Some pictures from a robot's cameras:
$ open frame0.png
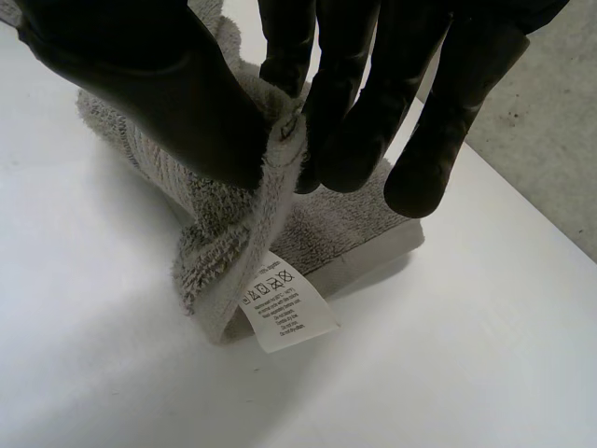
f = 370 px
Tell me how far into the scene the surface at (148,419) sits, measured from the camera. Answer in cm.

24.9

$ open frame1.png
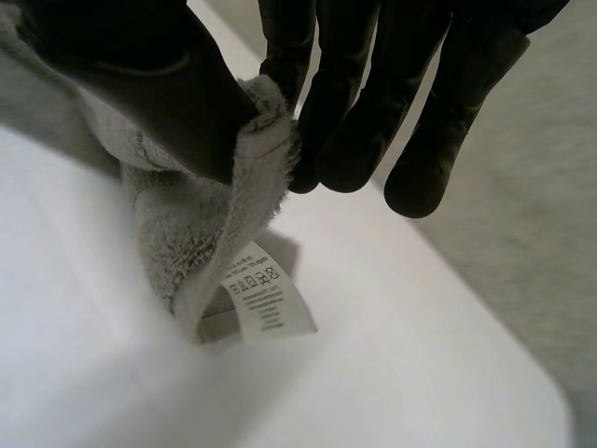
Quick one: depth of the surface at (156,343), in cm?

35.4

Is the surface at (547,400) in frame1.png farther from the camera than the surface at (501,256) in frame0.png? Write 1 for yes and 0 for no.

1

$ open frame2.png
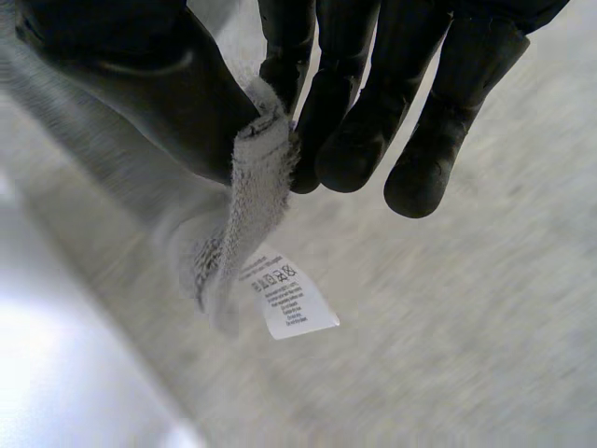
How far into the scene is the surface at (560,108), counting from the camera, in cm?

50.7

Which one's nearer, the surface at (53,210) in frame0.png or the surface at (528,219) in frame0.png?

surface at (53,210) in frame0.png

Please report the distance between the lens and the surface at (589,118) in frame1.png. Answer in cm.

50.3

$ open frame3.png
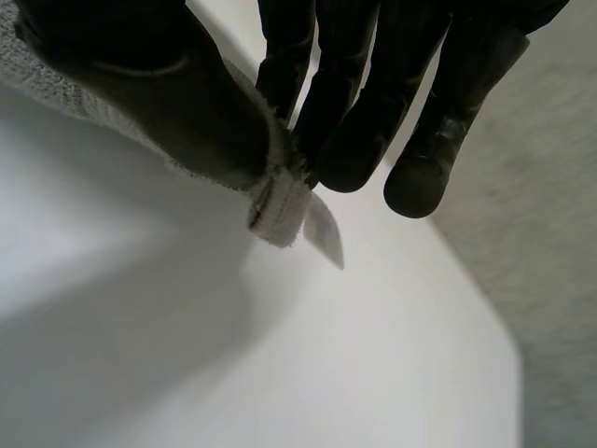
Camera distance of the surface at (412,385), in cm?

38.3

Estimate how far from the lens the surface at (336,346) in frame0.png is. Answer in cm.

31.9

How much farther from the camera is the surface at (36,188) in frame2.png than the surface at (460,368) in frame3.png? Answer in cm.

23.4

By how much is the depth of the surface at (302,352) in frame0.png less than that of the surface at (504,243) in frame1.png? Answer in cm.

29.0

